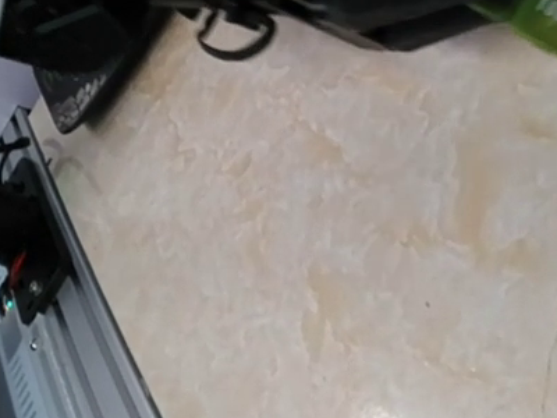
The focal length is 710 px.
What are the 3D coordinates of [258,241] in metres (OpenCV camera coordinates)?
(-0.012, 0.019, 0.406)

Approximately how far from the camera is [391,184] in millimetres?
350

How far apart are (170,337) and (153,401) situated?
0.133 feet

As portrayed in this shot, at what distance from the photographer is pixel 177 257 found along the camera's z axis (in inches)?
18.05

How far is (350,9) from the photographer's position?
25.7cm

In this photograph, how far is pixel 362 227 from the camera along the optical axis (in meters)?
0.35

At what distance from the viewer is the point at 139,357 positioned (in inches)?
17.74

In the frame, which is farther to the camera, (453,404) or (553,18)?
(453,404)

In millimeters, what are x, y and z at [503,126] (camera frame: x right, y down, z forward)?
(102, -38, 313)

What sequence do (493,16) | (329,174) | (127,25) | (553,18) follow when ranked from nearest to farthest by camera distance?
(553,18), (493,16), (127,25), (329,174)

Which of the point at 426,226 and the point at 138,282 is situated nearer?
the point at 426,226

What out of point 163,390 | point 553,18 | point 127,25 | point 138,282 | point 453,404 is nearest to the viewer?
point 553,18

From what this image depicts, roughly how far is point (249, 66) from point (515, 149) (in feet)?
0.74

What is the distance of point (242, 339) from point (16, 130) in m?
0.50

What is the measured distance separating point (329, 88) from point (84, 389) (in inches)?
10.51

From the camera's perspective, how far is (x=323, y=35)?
43.2 centimetres

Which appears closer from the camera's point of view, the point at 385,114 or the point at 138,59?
the point at 385,114

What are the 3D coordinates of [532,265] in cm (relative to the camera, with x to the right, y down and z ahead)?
(10.3, 2.3, 27.9)

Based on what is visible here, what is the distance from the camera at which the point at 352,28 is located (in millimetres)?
270

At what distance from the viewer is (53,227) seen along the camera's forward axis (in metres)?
0.59

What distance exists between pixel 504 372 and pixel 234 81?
0.29 m

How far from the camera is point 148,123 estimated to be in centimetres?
55.2

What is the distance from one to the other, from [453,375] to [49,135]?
52.4 centimetres
